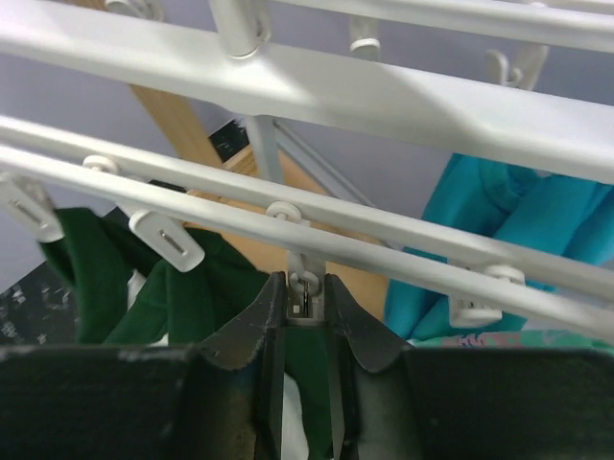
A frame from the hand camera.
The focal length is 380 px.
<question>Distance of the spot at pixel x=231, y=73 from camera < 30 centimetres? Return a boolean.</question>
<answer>True</answer>
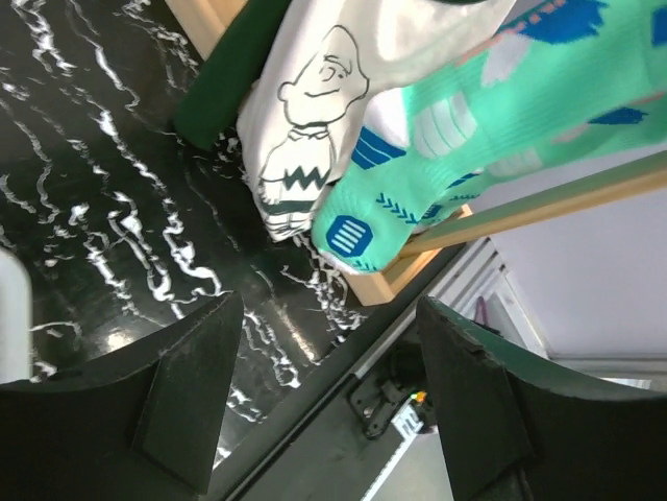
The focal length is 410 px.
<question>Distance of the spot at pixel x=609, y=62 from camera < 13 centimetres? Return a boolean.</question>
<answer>False</answer>
